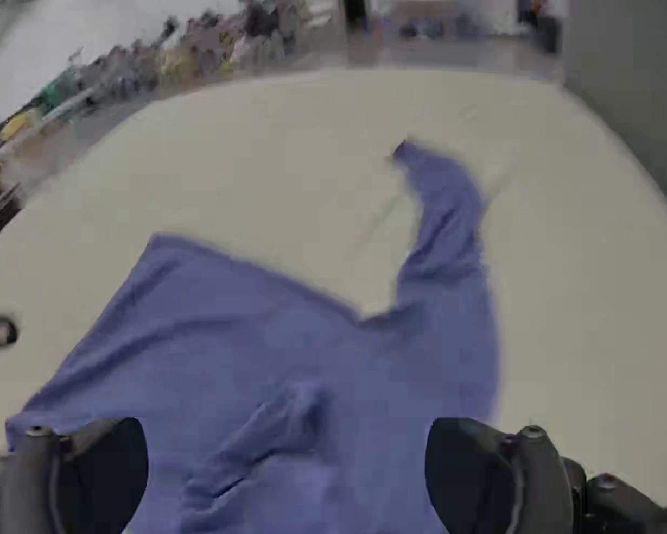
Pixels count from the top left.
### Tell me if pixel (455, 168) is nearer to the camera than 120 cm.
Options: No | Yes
Yes

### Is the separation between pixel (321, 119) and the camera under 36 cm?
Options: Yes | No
No

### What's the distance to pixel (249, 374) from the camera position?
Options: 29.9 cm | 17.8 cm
29.9 cm

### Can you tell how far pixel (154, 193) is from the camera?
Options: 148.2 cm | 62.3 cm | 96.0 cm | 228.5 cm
62.3 cm

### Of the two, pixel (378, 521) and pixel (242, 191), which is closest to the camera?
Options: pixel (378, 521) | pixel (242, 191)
pixel (378, 521)

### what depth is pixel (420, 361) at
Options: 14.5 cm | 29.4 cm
29.4 cm

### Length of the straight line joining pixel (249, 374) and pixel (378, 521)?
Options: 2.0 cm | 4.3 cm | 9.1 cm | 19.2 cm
19.2 cm

